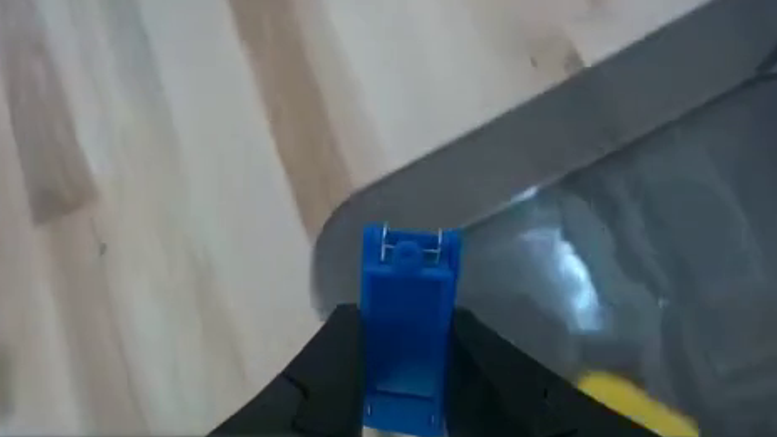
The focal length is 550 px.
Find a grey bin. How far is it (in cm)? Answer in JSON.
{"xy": [685, 185], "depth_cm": 19.9}
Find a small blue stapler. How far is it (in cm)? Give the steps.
Pixel: (411, 295)
Opposite edges: (398, 433), (412, 230)
Span in pixels = √((412 - 398)² + (433 - 230)²) = 203 px
Real span ≈ 3.7 cm
Depth = focal length × real span / span in pixels = 550 × 3.7 / 203 = 10.0 cm
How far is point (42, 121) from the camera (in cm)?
27.9
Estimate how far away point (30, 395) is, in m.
0.256
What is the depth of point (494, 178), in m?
0.198
